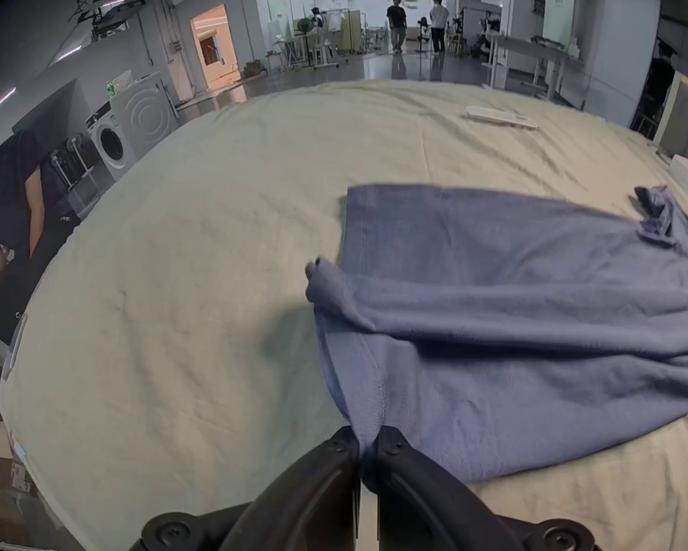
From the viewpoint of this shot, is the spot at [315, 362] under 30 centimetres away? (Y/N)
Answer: Y
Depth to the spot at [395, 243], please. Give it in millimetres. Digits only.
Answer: 235
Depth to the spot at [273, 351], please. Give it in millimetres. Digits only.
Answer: 187
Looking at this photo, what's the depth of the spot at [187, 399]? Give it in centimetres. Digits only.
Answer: 17.2
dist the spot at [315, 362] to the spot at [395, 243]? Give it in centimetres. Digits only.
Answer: 12.3
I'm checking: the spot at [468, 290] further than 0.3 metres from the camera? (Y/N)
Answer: N
